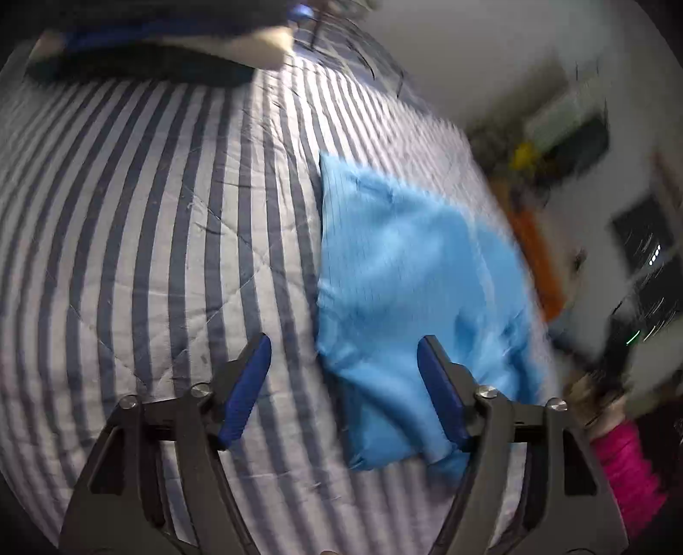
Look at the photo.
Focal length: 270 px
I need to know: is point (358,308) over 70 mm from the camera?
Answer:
yes
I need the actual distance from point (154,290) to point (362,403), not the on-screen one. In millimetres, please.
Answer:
139 mm
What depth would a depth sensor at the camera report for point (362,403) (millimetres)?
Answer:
149 mm
